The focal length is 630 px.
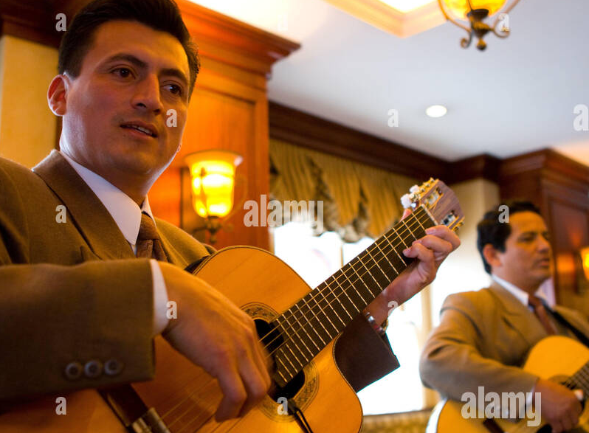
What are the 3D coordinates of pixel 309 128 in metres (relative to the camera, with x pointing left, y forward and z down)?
(-0.13, 5.61, -0.77)

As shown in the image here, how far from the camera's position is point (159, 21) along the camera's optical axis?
1.20 metres

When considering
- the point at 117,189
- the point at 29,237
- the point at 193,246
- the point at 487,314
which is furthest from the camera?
the point at 487,314

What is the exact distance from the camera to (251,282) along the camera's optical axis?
1109 millimetres

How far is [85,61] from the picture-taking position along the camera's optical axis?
1164 mm

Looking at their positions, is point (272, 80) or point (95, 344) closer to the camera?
point (95, 344)

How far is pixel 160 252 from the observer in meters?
1.16

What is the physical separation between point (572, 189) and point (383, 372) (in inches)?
259

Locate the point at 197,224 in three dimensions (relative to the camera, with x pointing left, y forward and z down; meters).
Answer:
(0.57, 3.69, 0.05)

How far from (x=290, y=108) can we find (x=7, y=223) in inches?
185

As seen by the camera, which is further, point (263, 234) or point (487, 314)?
point (263, 234)

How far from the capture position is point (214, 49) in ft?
13.1

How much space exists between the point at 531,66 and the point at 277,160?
2.08 metres

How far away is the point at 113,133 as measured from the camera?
1.10 metres

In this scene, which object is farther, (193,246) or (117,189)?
(193,246)

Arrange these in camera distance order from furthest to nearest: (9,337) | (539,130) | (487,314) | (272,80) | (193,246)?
(539,130) > (272,80) > (487,314) > (193,246) > (9,337)

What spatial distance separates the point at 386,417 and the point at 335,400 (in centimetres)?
485

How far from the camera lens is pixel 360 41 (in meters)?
4.31

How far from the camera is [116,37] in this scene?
1157mm

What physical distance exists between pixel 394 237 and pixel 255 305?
435 mm

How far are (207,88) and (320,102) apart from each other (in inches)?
62.5

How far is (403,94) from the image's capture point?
203 inches

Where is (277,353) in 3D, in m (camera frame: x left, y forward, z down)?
(0.03, 1.04, 0.23)
